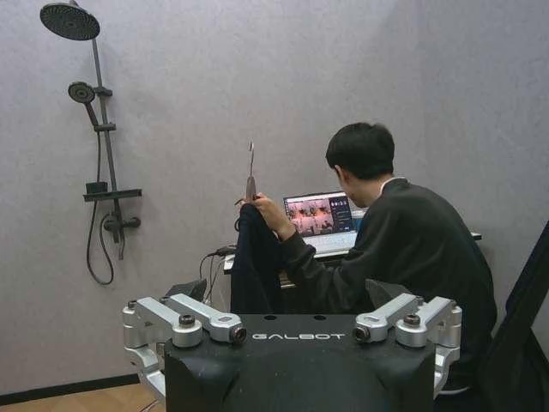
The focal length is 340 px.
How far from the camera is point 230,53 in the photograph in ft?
6.236

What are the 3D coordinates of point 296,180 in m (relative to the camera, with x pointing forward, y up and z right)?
(1.989, 0.162, 0.150)

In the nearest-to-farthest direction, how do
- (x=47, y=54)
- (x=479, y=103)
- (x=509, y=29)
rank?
(x=509, y=29), (x=479, y=103), (x=47, y=54)

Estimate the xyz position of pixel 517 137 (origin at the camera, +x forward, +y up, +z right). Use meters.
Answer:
(1.392, 0.294, 1.032)

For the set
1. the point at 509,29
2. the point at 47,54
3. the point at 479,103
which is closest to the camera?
the point at 509,29

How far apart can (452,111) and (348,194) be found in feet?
3.603

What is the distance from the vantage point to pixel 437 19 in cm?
181.5

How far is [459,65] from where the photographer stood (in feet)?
5.515

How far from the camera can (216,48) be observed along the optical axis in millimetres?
1892

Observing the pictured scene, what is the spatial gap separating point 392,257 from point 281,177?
1192mm

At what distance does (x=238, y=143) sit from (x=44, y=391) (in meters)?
1.826

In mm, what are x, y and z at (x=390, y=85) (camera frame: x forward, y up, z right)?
(2001, 735, 717)

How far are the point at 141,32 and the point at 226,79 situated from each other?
1.745ft

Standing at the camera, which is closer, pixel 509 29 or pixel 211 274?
pixel 509 29

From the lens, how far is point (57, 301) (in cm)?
190.4

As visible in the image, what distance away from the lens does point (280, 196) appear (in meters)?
1.978

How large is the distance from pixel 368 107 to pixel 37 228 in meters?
2.028

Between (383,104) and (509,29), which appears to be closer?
(509,29)

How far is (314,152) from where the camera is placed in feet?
6.521

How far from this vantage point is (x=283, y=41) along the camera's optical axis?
1.924 meters

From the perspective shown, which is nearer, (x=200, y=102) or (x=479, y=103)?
(x=479, y=103)

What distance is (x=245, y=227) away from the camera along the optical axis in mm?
732

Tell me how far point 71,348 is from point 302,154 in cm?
176.0
